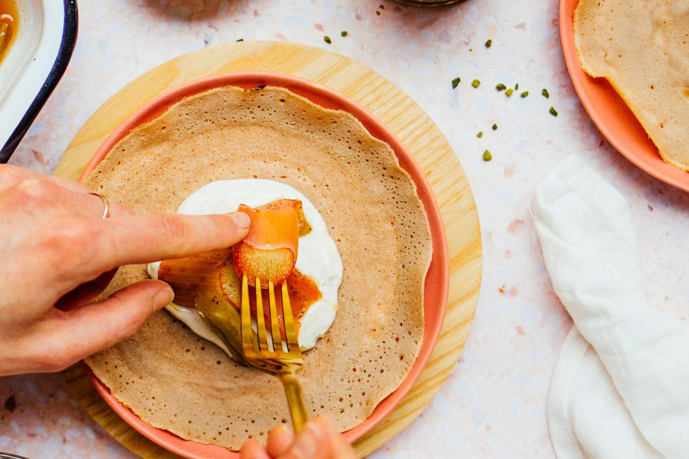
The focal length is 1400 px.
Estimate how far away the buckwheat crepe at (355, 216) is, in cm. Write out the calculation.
Endpoints: (235, 86), (235, 449)
Physical span ~ 17.9 cm
Apparent span = 449 - 86 = 363 px
Depth = focal length * physical span / apparent span = 1400 * 17.9 / 363 = 69.0 cm
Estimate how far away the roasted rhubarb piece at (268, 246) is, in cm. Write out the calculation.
Endpoints: (274, 200), (274, 284)
Physical span ~ 3.9 cm
Apparent span = 284 - 200 = 84 px
Depth = focal length * physical span / apparent span = 1400 * 3.9 / 84 = 65.0 cm
